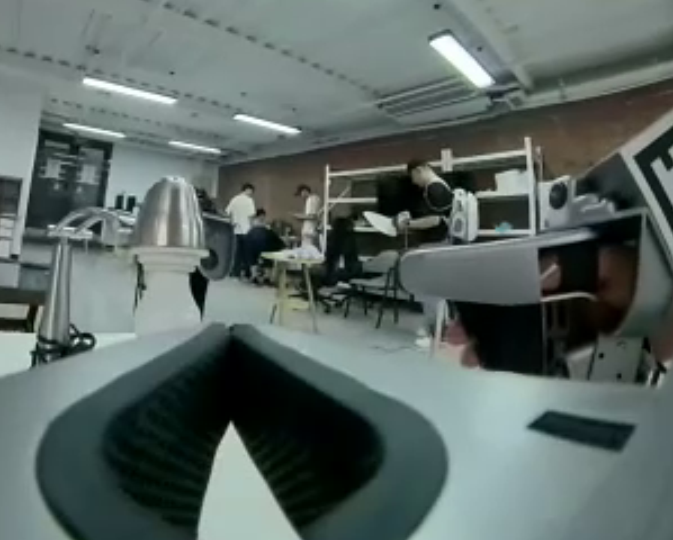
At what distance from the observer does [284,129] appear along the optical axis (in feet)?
15.67

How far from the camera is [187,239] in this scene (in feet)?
0.71

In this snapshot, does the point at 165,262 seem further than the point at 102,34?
No

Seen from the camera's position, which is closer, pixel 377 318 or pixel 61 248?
pixel 61 248

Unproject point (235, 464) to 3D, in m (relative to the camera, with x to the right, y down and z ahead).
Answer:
(-0.107, 0.247, 0.415)

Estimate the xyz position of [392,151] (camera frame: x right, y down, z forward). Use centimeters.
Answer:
(89.5, -168.9, 501.8)

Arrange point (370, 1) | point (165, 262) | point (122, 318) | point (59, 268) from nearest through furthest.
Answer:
point (165, 262) < point (59, 268) < point (370, 1) < point (122, 318)

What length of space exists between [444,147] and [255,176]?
2850mm

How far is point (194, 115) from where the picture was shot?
432.5cm

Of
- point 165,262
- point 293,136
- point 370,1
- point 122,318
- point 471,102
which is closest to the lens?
point 165,262

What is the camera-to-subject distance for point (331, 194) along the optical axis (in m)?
5.34

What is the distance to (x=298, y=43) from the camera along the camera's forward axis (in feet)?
9.65

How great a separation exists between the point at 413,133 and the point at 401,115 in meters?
0.46

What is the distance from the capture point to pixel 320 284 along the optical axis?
14.752 ft

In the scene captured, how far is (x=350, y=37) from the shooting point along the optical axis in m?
2.86

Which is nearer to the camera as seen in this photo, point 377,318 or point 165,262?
point 165,262

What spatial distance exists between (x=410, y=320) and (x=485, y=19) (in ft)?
10.04

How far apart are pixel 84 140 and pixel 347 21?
4.26m

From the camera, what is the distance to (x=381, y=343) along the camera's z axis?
10.783ft

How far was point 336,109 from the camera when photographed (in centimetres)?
465.6

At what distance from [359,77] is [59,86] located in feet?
13.75

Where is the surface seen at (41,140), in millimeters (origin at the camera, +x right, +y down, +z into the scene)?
(-4261, -1649, 3487)

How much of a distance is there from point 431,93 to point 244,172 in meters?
3.03
